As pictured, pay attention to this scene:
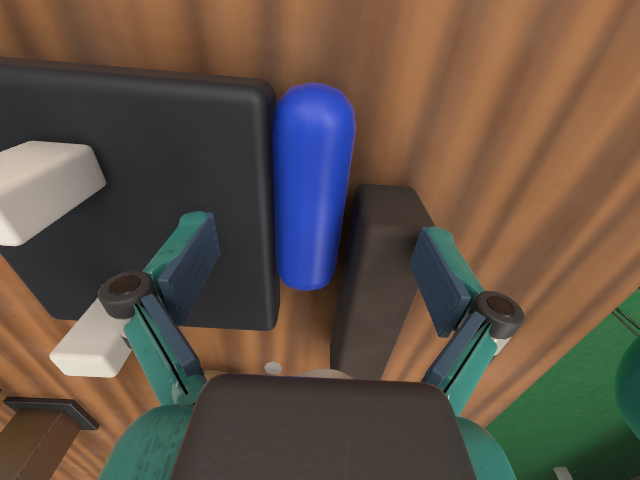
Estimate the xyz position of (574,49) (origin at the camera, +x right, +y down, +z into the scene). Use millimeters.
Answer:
(127, -95, 139)

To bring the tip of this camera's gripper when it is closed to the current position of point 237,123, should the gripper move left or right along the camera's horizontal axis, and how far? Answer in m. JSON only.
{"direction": "left", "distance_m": 0.037}

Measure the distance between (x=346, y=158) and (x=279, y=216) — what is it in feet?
0.16

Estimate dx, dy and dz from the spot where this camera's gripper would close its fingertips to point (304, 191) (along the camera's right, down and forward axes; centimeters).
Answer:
(-0.7, -2.4, 0.5)

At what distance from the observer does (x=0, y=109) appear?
4.96 inches

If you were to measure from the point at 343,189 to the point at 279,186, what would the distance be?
0.03 meters

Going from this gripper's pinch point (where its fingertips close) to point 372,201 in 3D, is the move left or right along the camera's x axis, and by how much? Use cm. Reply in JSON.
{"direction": "right", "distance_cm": 3.2}

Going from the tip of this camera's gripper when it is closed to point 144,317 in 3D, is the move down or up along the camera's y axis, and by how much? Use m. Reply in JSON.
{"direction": "down", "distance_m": 0.023}

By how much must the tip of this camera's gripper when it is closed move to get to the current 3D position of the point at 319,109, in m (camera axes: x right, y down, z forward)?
(0.001, -0.057, -0.015)

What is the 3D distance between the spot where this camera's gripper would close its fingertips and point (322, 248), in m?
0.03

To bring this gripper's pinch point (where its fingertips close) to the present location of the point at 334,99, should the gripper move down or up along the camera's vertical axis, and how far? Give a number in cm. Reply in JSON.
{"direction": "up", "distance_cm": 6.2}

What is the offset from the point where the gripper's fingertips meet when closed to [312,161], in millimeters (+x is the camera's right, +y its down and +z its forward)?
(-2, -37, -5)

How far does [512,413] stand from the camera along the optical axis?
2281 millimetres

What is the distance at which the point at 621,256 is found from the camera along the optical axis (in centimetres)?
21.8

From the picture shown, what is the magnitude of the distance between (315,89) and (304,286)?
115 millimetres

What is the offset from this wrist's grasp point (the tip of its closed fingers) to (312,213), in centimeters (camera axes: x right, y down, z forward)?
(-0.3, -1.4, 1.2)

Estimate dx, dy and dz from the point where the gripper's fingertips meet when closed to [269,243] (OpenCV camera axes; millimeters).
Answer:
(-30, 3, 37)

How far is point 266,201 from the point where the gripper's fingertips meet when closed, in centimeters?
4.0

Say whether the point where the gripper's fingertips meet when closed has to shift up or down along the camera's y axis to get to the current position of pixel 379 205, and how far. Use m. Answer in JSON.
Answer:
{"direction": "up", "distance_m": 0.019}

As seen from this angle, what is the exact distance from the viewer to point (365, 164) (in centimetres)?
17.6
